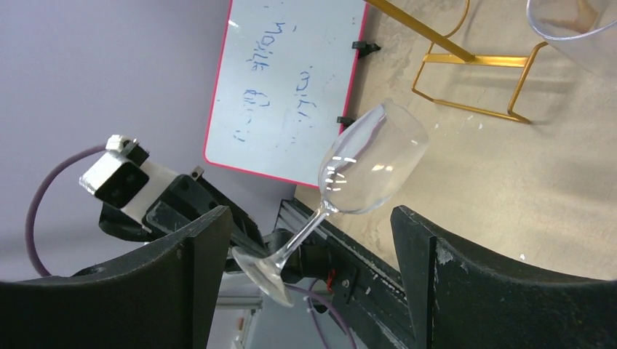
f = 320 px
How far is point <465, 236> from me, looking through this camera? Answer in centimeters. 39.4cm
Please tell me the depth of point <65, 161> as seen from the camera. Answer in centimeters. 63.5cm
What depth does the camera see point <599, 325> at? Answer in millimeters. 46mm
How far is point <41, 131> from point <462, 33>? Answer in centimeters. 78.4cm
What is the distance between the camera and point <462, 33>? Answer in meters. 0.450m
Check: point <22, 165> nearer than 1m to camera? yes
